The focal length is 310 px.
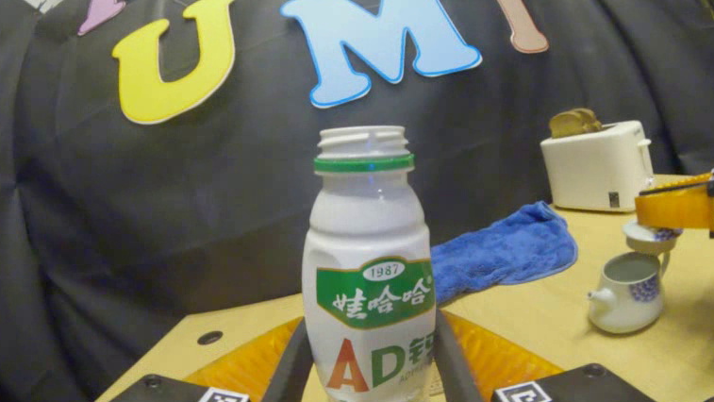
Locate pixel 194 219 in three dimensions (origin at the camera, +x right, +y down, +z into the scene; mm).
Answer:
(-321, 45, 541)

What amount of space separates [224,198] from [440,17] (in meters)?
0.636

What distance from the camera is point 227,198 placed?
0.546 meters

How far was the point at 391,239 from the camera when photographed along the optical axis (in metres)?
0.101

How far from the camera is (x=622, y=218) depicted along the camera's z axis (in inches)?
16.22

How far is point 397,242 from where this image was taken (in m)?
0.100

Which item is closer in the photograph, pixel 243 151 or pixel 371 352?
pixel 371 352

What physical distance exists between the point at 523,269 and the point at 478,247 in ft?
0.395

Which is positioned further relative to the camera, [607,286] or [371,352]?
[607,286]

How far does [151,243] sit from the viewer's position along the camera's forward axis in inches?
21.00

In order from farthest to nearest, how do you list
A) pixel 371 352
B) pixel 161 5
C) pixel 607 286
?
pixel 161 5 > pixel 607 286 > pixel 371 352

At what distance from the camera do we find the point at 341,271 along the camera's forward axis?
3.91 inches

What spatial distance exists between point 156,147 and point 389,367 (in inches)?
24.15

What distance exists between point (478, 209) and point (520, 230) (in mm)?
135

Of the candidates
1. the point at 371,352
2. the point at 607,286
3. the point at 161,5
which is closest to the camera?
the point at 371,352

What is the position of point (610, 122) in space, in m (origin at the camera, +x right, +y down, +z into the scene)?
(0.802, -0.271, 0.678)

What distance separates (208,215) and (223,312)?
0.248m

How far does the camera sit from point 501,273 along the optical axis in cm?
39.6

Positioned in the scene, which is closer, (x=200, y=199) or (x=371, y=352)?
(x=371, y=352)

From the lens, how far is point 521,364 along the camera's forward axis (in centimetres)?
8.0

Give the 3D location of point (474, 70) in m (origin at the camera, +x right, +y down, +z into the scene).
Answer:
(0.259, -0.326, 0.579)

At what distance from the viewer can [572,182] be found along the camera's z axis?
1.796ft

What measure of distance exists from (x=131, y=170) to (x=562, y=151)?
3.023 feet
